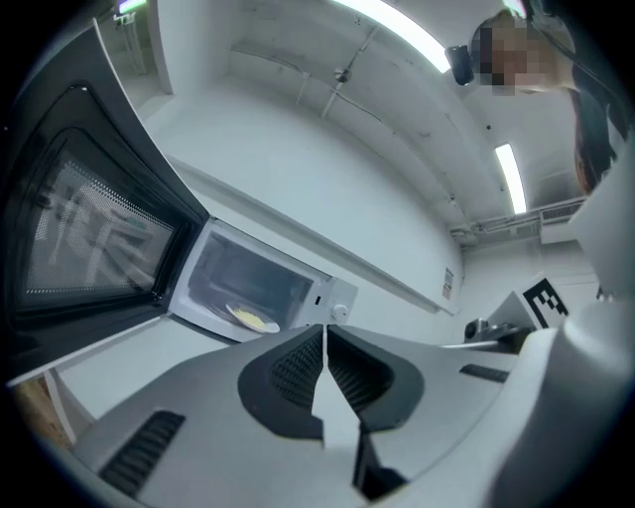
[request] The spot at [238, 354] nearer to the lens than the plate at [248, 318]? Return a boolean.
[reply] true
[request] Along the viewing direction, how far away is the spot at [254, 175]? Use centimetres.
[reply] Depth: 127 cm.
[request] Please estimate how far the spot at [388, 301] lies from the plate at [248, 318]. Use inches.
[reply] Best guess: 75 in.
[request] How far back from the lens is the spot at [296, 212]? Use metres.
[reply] About 1.39 m.
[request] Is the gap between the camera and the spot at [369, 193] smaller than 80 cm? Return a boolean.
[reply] false
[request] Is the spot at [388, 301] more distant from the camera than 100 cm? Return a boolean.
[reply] true
